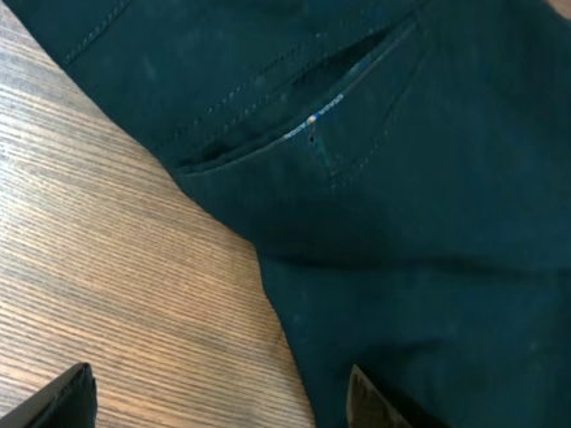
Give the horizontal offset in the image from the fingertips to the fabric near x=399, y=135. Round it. right 7 centimeters
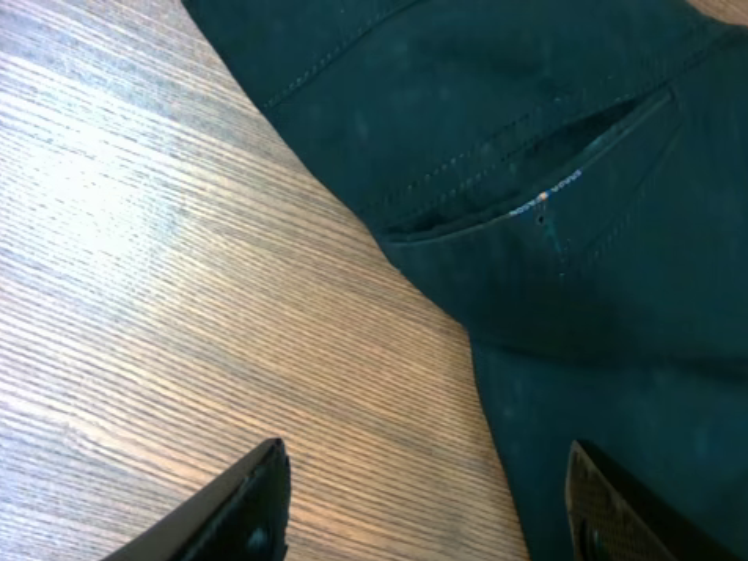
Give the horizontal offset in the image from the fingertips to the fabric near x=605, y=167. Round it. right 6 centimeters
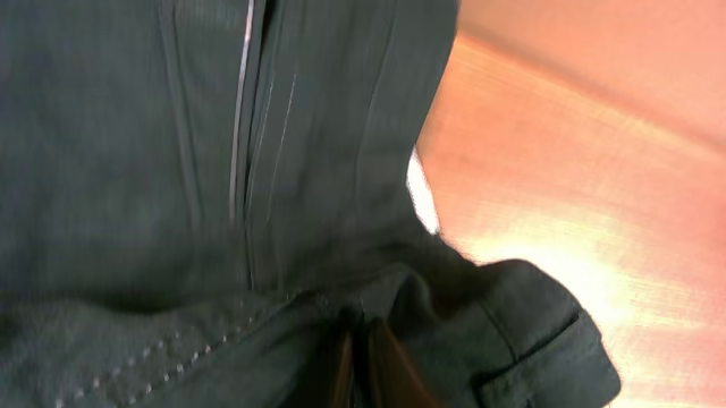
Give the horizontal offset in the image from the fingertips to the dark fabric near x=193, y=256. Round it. left 8 centimeters
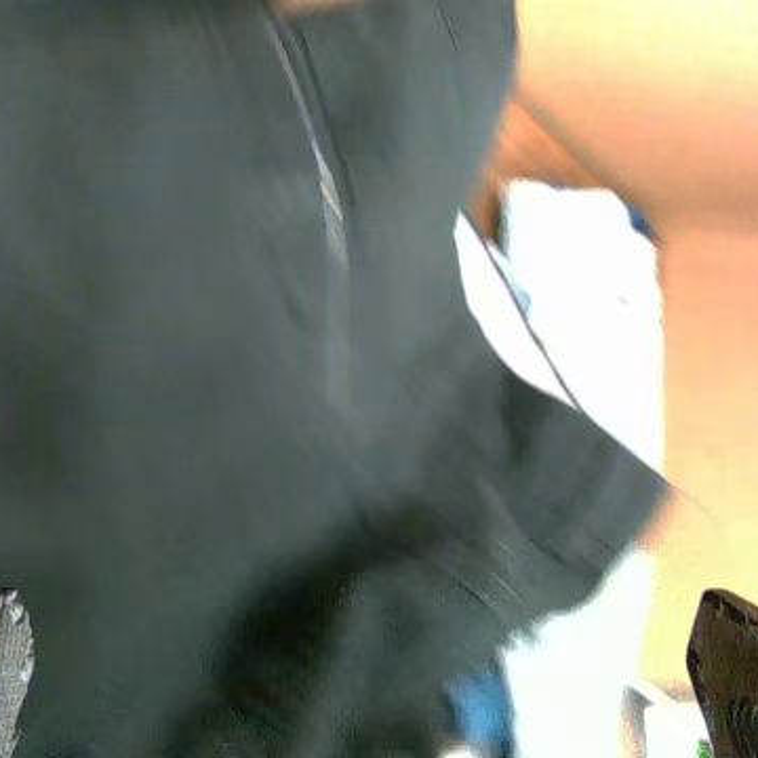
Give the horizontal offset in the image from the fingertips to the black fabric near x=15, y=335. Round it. left 10 centimeters
